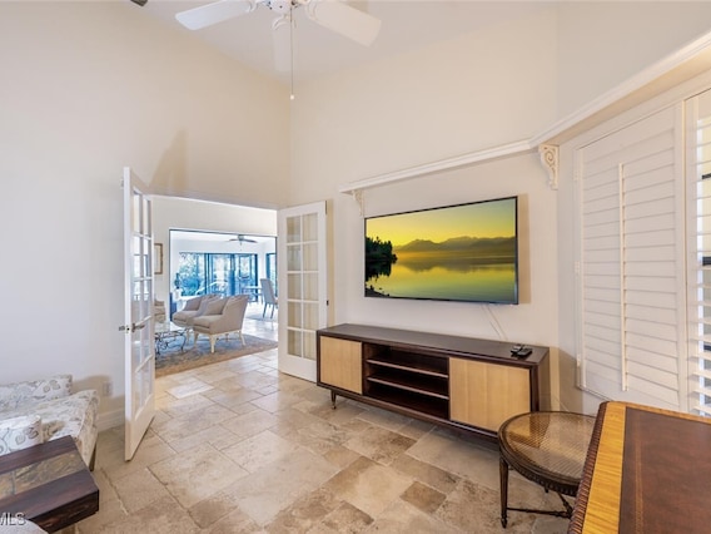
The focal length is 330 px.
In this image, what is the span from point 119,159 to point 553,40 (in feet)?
12.1

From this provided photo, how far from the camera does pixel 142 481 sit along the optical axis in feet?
6.66

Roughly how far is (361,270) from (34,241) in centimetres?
285

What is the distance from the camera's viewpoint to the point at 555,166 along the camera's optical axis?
252 cm

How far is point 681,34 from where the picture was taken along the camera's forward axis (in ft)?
5.82

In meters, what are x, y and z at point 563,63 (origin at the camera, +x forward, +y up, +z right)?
(2.52, 1.50, 1.53)

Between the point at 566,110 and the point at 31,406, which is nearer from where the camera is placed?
the point at 31,406

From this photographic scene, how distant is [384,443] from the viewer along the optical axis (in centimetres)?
257

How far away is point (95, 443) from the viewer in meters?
2.30

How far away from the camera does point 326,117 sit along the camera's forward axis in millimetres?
3952

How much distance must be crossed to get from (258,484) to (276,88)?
4.19m

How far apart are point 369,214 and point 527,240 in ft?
5.09

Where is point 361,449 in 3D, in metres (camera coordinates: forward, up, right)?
(2.47, -1.37, 0.03)

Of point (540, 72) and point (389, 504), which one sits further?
point (540, 72)

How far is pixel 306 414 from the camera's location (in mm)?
3043

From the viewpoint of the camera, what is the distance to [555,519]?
1813mm

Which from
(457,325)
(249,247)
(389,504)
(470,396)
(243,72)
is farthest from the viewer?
(249,247)

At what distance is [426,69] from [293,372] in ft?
12.1

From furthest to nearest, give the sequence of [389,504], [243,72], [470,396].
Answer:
[243,72], [470,396], [389,504]

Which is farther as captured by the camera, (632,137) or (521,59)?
(521,59)

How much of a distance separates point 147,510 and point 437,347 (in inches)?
83.1

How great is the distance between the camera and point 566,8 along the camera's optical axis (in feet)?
8.20

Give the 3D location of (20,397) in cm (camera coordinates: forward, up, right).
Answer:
(205, -86, -222)
